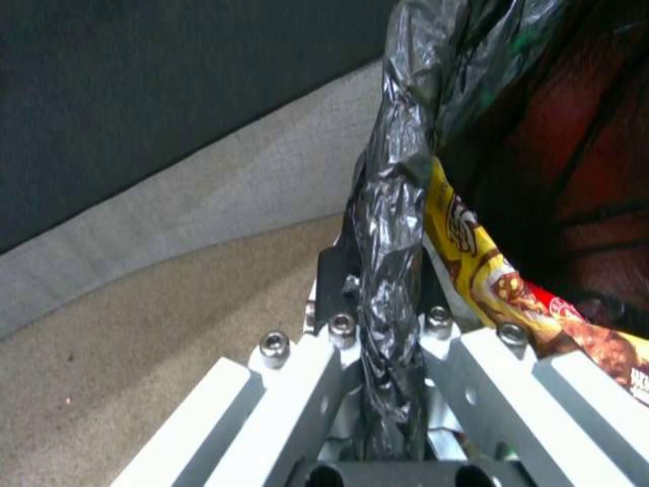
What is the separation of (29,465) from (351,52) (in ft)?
1.391

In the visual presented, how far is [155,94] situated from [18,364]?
0.332 metres

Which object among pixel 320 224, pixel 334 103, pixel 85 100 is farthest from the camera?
pixel 320 224

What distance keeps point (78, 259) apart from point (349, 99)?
32.3cm

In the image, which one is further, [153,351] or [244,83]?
[153,351]

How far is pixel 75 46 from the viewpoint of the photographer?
7.29 inches

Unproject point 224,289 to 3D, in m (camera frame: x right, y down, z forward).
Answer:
(-0.114, 0.037, 0.387)

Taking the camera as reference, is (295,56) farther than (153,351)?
No

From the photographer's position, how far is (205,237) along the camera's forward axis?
15.29 inches

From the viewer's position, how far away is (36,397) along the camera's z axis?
0.355 meters

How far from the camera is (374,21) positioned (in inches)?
10.54

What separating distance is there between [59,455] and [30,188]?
0.732ft

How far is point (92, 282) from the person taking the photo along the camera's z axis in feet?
1.284

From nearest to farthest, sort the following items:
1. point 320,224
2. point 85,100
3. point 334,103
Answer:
1. point 85,100
2. point 334,103
3. point 320,224

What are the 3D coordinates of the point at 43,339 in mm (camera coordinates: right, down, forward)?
(-326, 81, 384)

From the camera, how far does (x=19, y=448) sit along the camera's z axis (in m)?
0.332

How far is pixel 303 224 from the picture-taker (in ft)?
1.343

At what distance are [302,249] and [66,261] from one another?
0.857 ft

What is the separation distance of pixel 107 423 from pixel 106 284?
0.428 feet

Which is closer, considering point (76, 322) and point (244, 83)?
point (244, 83)

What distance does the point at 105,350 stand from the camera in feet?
1.208

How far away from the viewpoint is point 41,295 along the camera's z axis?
379 mm

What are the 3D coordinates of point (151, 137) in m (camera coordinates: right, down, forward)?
(-0.121, -0.058, 0.234)
